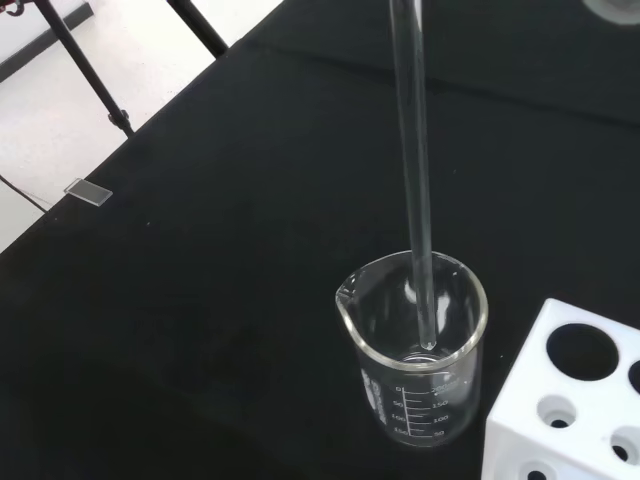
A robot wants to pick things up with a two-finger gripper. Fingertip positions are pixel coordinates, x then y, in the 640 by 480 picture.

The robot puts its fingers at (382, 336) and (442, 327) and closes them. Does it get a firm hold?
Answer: No

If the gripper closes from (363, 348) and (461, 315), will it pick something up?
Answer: No

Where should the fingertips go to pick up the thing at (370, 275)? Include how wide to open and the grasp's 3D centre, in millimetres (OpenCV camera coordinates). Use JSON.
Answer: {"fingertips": [[325, 344], [504, 327]], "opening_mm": 90, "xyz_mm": [46, 48, 309]}

